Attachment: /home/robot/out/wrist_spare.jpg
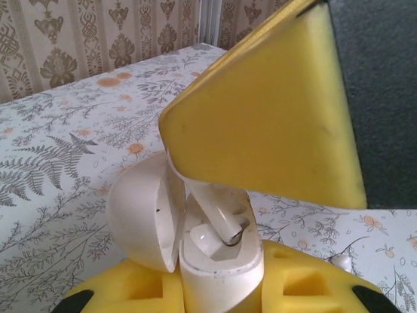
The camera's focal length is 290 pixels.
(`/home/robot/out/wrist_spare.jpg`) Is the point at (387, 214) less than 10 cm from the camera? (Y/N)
N.
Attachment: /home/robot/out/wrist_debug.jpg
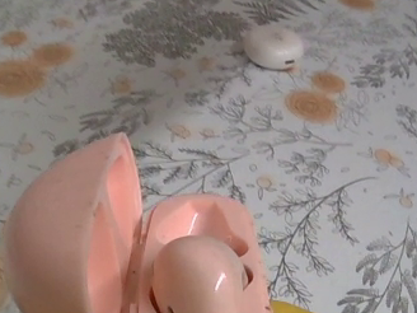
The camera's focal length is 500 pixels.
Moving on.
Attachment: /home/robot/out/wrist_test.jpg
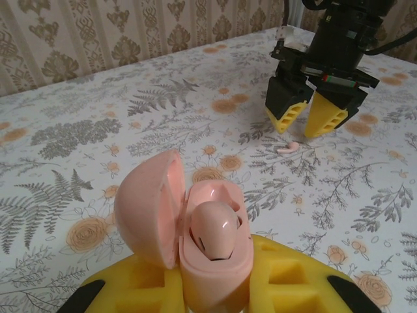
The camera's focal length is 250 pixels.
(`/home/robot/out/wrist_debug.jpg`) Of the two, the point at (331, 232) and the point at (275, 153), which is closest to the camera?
point at (331, 232)
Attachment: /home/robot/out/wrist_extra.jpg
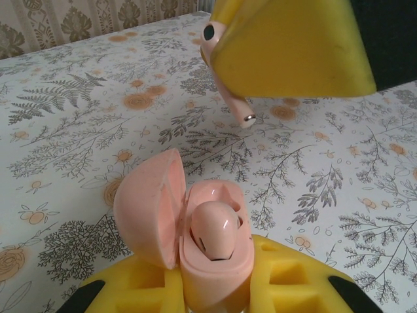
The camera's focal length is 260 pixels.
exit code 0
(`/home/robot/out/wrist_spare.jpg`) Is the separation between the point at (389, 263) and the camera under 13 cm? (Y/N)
N.
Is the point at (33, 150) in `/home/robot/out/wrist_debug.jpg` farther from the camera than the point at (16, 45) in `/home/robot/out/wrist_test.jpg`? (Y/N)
N.
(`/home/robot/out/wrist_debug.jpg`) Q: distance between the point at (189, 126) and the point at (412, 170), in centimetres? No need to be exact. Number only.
15
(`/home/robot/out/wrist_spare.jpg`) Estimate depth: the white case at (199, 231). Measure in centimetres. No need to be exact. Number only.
7
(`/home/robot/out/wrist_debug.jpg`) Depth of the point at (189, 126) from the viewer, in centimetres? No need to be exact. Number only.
34
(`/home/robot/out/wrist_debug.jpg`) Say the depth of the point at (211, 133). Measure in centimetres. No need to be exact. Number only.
34
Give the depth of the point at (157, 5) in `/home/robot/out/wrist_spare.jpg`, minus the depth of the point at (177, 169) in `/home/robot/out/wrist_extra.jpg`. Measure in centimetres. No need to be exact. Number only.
54
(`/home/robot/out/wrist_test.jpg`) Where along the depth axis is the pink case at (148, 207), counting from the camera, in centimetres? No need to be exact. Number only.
6
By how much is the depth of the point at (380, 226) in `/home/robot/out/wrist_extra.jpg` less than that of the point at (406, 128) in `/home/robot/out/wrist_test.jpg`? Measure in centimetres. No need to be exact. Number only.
15
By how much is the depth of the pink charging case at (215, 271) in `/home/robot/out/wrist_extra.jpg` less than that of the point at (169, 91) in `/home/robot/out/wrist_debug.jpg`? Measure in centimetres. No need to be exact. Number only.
31
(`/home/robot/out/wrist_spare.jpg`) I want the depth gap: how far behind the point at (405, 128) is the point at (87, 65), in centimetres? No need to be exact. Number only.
51
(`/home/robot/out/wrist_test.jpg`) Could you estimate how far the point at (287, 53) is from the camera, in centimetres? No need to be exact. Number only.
29
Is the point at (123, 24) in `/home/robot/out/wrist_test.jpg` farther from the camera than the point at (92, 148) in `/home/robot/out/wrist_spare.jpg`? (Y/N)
Y.
